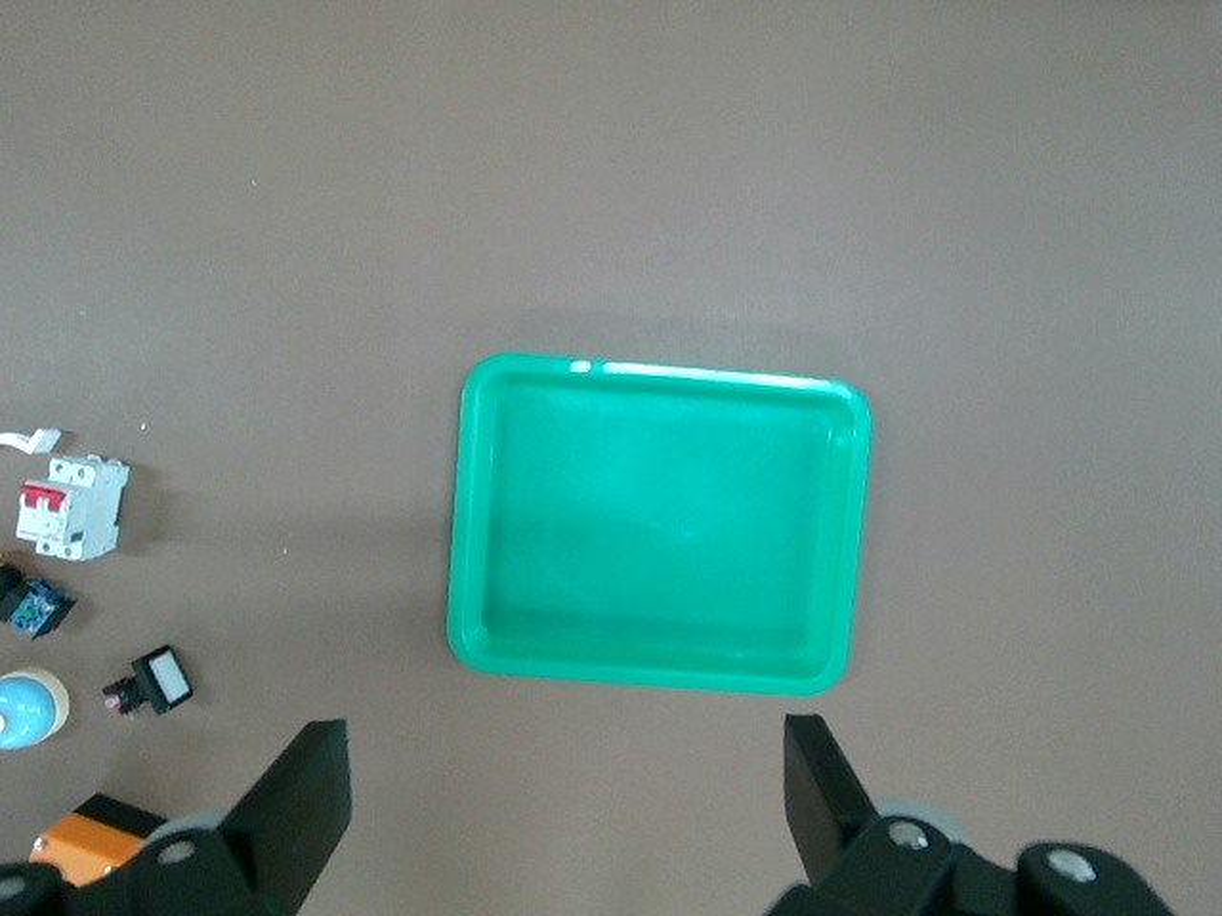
What's the actual width across the green tray at x=468, y=516? -> around 0.337 m
depth from camera for the breaker at x=73, y=506 -> around 0.568 m
